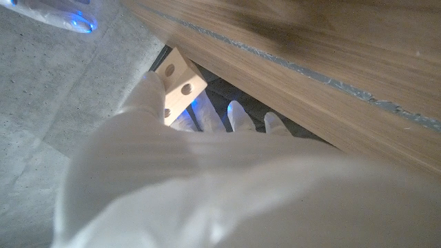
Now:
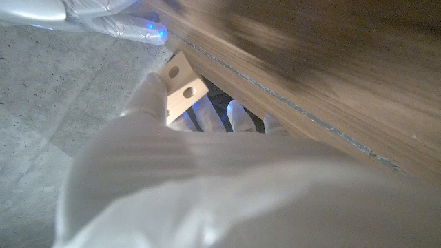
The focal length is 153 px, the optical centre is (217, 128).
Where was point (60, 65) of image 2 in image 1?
[48, 59]
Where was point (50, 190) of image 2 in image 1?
[48, 192]
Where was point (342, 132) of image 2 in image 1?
[340, 82]
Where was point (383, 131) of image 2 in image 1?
[384, 60]
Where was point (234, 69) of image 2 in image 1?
[226, 39]
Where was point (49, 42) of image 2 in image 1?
[35, 35]
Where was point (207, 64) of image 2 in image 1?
[199, 43]
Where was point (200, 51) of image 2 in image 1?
[190, 27]
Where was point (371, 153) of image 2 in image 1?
[371, 98]
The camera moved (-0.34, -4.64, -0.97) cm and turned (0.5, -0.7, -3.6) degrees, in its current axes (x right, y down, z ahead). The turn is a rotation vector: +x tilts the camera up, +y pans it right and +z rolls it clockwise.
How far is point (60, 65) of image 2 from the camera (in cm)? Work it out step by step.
In image 1: (48, 59)
Lens distortion: small, but non-square pixels can throw off triangulation
Estimated depth ≈ 60.0 cm
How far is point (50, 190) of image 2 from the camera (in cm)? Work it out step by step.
In image 1: (48, 192)
Lens distortion: small, but non-square pixels can throw off triangulation
Estimated depth ≈ 84.2 cm
